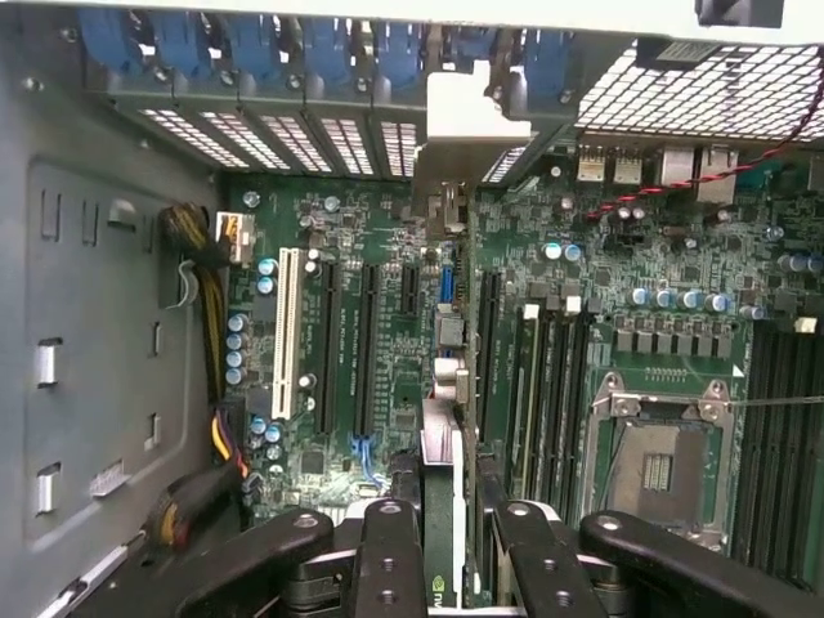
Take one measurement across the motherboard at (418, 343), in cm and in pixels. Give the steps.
Physical span: about 27.5 cm
Endpoints: (228, 330), (762, 369)
Apparent span = sqrt((762 - 228)^2 + (369 - 330)^2) = 535 px
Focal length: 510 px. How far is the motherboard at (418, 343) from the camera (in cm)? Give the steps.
Distance from the camera = focal length * physical span / apparent span = 510 * 27.5 / 535 = 26.2 cm
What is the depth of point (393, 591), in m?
0.075
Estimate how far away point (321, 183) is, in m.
0.260
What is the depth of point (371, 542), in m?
0.090
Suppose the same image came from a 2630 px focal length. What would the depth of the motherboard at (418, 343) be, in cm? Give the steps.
Distance from the camera = focal length * physical span / apparent span = 2630 * 27.5 / 535 = 135.2 cm
